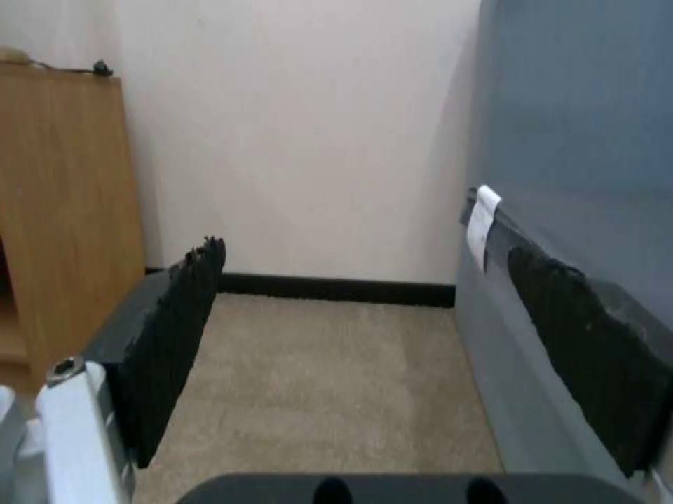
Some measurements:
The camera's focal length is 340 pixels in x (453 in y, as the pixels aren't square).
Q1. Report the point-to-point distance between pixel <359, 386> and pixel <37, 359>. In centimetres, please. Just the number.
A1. 59.8

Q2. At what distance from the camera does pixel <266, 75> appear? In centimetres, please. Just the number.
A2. 84.8

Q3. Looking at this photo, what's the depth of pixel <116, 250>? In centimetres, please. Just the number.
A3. 80.5

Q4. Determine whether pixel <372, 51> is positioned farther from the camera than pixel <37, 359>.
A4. Yes.

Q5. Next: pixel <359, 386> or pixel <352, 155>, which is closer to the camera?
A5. pixel <359, 386>

